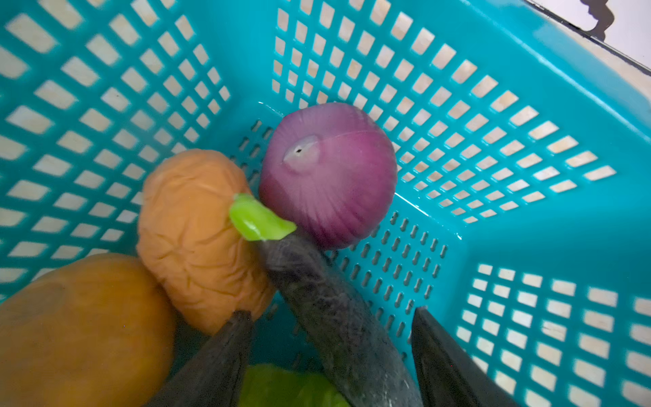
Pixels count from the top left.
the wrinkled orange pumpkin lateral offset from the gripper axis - Left by 4.9 centimetres.
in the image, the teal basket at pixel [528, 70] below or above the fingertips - Above.
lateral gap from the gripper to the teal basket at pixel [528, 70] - Right by 7.6 centimetres.
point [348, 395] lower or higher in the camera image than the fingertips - Lower.
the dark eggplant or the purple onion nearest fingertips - The dark eggplant.
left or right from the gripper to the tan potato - Left.
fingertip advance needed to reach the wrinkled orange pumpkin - 0.9 centimetres.
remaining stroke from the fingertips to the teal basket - 3.4 centimetres.
